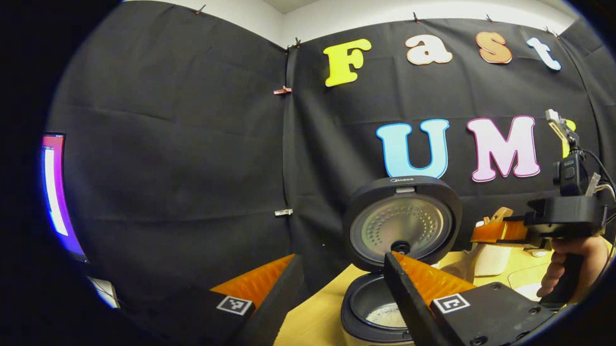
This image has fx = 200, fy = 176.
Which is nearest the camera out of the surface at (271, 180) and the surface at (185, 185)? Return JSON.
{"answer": "surface at (185, 185)"}

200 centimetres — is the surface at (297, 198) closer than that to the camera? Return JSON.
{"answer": true}

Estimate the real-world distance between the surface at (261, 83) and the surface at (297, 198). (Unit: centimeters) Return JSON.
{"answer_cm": 75.0}

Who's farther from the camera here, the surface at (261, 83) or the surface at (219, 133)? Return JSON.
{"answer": "surface at (261, 83)"}

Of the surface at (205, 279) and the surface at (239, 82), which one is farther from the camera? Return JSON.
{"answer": "surface at (239, 82)"}

